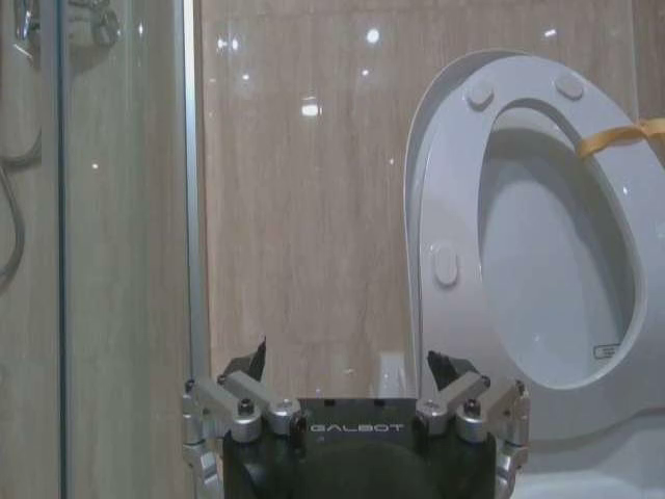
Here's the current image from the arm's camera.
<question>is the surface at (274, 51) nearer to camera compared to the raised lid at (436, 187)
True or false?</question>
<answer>false</answer>
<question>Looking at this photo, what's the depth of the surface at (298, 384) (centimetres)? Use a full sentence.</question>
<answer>The surface at (298, 384) lies at roughly 67.9 centimetres from the camera.</answer>
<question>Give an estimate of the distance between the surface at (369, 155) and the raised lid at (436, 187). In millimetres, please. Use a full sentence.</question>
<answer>The real-world distance between the surface at (369, 155) and the raised lid at (436, 187) is approximately 284 millimetres.</answer>
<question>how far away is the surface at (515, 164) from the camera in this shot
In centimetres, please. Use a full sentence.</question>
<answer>The camera sees the surface at (515, 164) at a depth of 52.3 centimetres.</answer>
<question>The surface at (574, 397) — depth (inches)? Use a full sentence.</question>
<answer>The camera is separated from the surface at (574, 397) by 16.6 inches.</answer>
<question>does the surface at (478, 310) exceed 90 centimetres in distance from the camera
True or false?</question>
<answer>false</answer>
